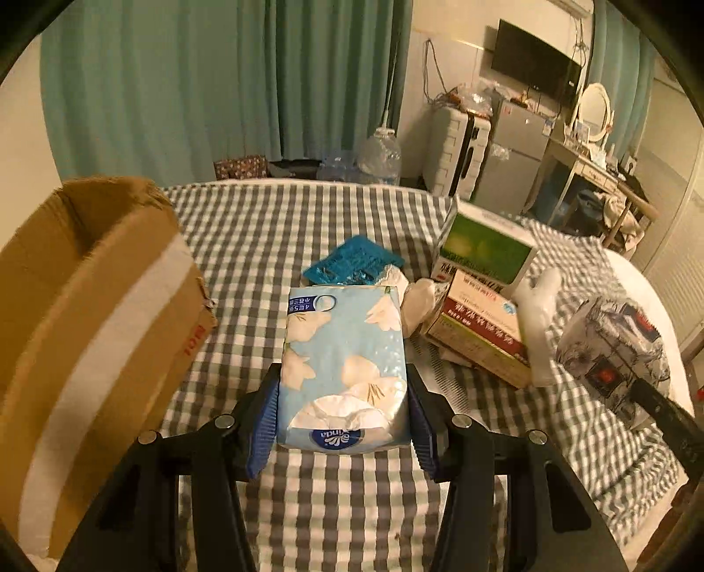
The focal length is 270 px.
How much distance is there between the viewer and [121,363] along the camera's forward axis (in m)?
0.116

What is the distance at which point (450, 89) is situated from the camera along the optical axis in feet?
4.062

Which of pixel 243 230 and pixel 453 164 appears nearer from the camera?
pixel 243 230

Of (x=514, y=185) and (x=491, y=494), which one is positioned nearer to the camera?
(x=491, y=494)

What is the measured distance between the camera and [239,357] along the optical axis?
0.707 feet

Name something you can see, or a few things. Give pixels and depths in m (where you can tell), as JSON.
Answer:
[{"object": "blue packet", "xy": [352, 263], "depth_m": 0.281}, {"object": "light blue tissue pack", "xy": [344, 356], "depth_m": 0.101}, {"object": "open cardboard box", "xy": [88, 299]}, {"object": "white roll", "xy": [538, 316], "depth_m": 0.218}, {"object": "crumpled white tissue", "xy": [415, 295], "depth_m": 0.209}, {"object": "green box", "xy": [484, 250], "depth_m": 0.215}]

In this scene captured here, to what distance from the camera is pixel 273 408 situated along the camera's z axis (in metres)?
0.091

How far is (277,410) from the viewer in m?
0.094

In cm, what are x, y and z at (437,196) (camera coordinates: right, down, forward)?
(14.1, -15.3, 35.8)

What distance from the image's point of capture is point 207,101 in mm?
872

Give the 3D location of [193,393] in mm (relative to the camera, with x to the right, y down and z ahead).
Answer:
(-122, 76, 192)

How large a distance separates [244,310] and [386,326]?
173 millimetres

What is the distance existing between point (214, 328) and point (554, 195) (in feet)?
6.866

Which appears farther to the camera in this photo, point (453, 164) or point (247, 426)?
point (453, 164)

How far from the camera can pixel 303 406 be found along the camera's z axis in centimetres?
9.1

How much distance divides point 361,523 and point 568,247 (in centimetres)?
51.0

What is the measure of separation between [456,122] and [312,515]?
5.246ft

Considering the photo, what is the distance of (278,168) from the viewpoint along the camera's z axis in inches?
64.60
